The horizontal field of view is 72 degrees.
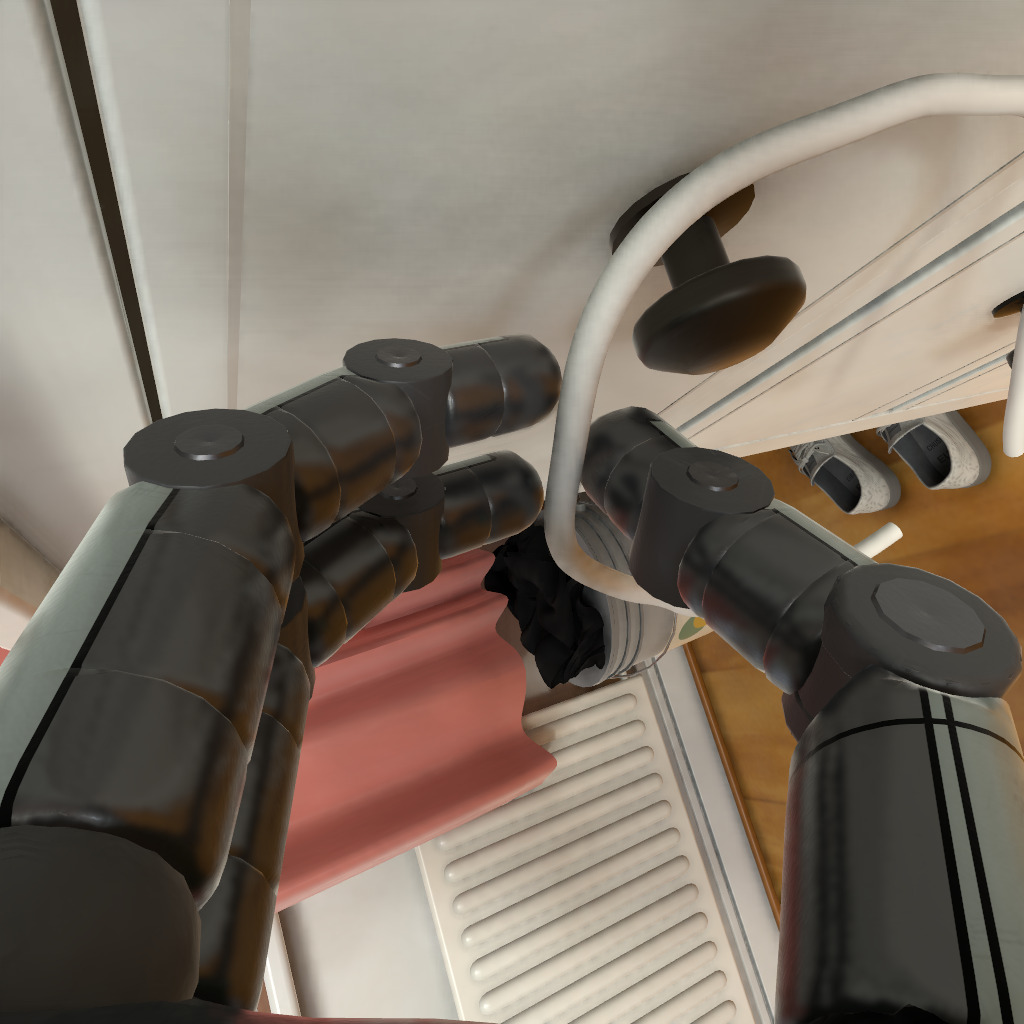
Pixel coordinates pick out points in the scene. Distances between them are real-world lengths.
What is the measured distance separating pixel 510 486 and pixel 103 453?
0.12 meters

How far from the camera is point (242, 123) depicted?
8.8cm

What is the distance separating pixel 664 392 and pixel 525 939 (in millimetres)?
1121

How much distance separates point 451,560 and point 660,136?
1079 millimetres

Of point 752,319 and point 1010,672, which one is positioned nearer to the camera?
point 1010,672

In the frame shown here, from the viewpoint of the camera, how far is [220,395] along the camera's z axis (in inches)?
6.31

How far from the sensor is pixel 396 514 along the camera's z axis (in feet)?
0.36

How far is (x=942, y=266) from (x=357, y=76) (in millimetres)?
209

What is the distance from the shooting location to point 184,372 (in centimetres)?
14.5

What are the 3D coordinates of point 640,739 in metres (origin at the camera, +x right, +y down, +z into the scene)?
(0.237, 0.420, 1.295)

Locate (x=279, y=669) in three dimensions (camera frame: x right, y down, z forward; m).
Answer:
(-0.028, 0.019, 0.085)

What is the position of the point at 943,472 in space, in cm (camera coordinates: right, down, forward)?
(54.7, -5.0, 88.9)

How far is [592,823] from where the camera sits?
3.997ft

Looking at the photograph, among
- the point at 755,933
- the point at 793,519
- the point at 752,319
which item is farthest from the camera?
the point at 755,933

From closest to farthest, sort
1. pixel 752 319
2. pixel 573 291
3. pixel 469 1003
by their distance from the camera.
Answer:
1. pixel 752 319
2. pixel 573 291
3. pixel 469 1003

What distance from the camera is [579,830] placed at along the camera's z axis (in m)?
1.21

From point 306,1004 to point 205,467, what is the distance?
4.201 feet

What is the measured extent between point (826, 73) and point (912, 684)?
0.10m

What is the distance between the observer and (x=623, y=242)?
96 mm

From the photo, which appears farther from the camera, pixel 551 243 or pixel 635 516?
pixel 551 243

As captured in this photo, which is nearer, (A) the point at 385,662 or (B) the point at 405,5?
(B) the point at 405,5

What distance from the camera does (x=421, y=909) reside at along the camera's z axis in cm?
116.3

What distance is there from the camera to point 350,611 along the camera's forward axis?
0.10 meters
